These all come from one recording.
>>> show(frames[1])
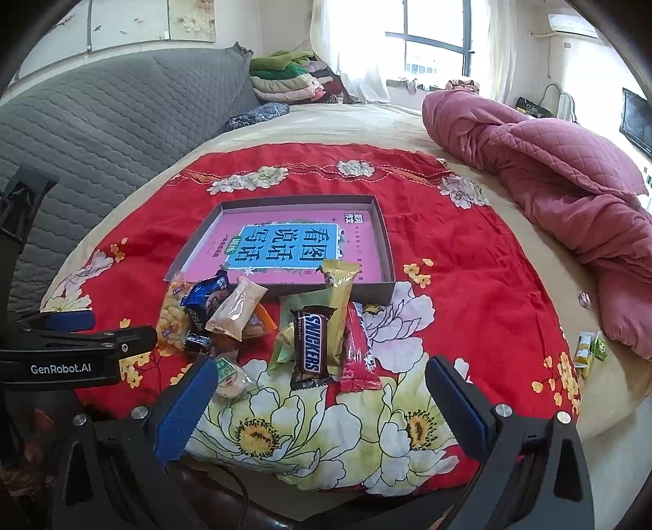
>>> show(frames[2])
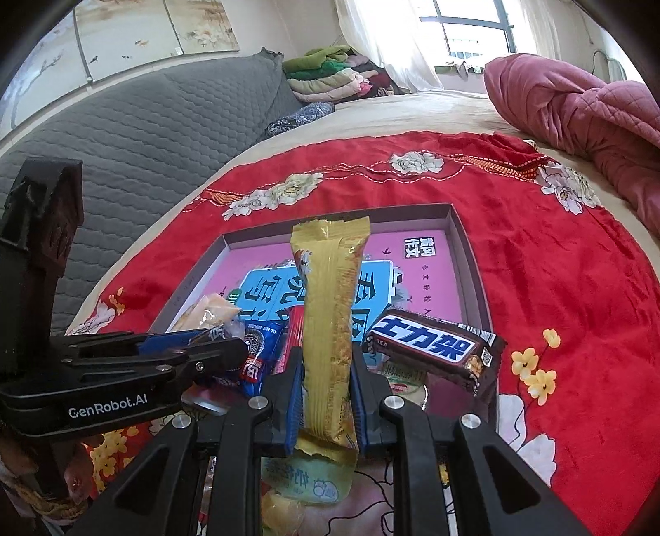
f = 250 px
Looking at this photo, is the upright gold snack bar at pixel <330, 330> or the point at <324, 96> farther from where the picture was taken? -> point at <324, 96>
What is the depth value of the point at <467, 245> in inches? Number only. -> 7.2
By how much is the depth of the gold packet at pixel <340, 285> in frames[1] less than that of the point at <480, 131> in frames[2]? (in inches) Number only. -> 8.9
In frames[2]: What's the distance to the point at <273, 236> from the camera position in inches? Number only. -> 12.4
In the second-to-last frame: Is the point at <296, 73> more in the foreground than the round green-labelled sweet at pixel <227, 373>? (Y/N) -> N
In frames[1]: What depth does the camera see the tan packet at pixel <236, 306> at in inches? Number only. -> 9.3
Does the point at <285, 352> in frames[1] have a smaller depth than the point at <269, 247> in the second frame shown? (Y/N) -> Y
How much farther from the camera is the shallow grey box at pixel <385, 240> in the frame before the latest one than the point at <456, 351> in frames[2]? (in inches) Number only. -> 9.1
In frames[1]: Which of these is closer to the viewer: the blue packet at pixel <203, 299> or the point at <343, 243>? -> blue packet at pixel <203, 299>
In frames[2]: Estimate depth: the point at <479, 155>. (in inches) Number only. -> 13.0
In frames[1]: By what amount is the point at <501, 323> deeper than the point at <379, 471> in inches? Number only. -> 3.4
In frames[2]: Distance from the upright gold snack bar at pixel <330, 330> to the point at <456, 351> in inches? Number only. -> 2.6
